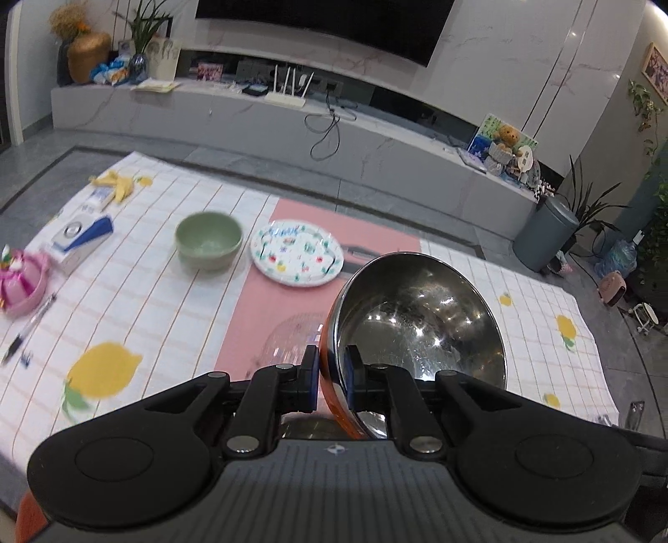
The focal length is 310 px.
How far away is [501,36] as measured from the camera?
3.482 feet

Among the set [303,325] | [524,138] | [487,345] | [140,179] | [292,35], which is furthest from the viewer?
[524,138]

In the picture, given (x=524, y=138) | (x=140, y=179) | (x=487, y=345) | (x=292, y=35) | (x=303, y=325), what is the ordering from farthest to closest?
(x=524, y=138)
(x=292, y=35)
(x=140, y=179)
(x=303, y=325)
(x=487, y=345)

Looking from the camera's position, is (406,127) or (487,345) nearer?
(487,345)

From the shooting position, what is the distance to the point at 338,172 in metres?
1.506

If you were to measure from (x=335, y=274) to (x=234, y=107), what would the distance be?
1.250 meters

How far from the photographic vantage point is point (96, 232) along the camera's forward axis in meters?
0.369

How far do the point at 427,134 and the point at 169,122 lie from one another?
141.8 centimetres

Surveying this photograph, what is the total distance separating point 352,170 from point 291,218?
1.049 metres

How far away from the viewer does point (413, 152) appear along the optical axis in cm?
139.8

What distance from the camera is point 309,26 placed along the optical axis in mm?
1108

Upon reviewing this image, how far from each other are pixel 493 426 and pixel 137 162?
0.753 meters

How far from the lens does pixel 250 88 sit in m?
1.310

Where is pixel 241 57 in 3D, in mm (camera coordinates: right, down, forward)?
(-501, -1196, 1314)

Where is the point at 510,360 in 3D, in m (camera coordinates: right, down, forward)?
(0.304, 0.140, 0.464)

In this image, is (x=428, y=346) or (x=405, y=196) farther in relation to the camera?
(x=405, y=196)

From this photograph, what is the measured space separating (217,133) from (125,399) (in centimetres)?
145.6

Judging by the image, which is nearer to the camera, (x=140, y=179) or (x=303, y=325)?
(x=303, y=325)

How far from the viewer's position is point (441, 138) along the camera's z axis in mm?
1588

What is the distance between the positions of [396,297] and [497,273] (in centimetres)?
53.7

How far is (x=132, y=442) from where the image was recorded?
0.170 ft

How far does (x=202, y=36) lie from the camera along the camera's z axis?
119.7 centimetres

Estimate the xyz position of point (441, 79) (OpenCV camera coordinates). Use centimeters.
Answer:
(55.6, -104.0, 131.3)
